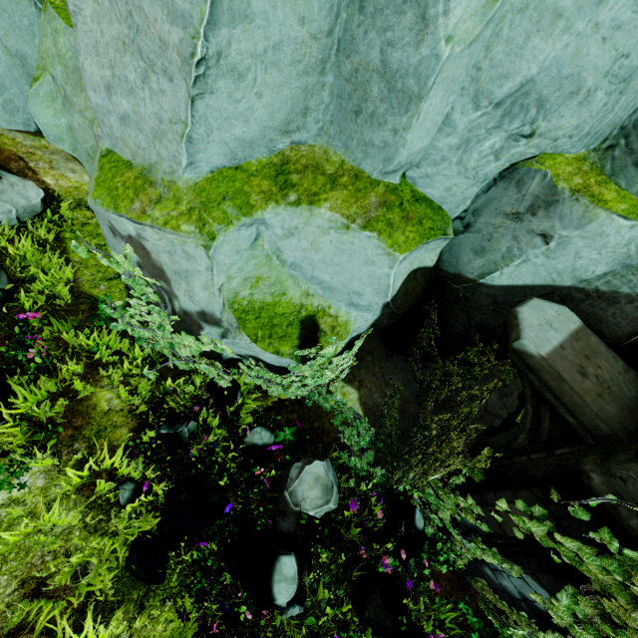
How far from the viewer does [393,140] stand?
3248mm

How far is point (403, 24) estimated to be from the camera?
8.55 ft

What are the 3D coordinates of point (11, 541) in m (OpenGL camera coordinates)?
(-2.94, -2.13, -3.05)

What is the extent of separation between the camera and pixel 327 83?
3.19 meters

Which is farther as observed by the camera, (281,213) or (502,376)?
(502,376)

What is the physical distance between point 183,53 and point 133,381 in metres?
3.67

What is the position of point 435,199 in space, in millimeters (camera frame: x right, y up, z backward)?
(1433, 1470, -3936)

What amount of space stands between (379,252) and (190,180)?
2.26 m

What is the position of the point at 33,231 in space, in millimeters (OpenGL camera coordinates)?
(-3994, 1220, -4461)

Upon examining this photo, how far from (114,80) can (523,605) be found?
770 cm

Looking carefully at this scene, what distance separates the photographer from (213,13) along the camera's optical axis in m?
2.38

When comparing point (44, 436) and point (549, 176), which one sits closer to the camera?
point (549, 176)

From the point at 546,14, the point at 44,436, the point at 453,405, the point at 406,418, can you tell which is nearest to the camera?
the point at 546,14

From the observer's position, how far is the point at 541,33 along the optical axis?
8.47 feet

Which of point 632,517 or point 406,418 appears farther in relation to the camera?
point 406,418

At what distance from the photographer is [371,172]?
3.60m

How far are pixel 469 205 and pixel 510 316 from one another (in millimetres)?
1682

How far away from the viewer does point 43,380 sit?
3.72 m

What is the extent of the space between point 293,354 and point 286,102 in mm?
2851

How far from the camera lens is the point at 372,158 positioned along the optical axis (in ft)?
11.5

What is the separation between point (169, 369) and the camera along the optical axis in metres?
4.73

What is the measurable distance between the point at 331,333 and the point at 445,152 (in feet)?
8.40

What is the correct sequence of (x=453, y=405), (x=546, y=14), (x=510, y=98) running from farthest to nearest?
1. (x=453, y=405)
2. (x=510, y=98)
3. (x=546, y=14)
